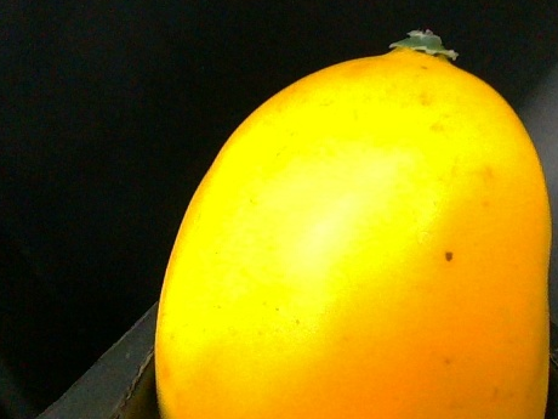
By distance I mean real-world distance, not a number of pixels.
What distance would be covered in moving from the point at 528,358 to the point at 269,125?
4.8 cm

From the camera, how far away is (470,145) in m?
0.063

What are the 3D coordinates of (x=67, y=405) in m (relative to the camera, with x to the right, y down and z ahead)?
(-0.029, 0.026, 0.067)

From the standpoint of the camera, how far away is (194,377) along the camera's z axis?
65 millimetres

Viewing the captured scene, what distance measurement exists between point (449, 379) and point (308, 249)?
0.079 feet

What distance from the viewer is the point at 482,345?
61 mm

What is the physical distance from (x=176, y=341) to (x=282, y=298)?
0.060 ft

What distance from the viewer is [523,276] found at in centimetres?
6.4

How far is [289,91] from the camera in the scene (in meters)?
0.074

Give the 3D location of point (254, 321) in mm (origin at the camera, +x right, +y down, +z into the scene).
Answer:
(-3, 14, 61)

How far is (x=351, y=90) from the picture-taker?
6.8 centimetres

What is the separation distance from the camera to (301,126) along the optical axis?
0.219ft

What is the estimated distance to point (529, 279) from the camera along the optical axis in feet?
0.212

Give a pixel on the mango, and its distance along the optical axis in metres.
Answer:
(362, 283), 0.059 metres
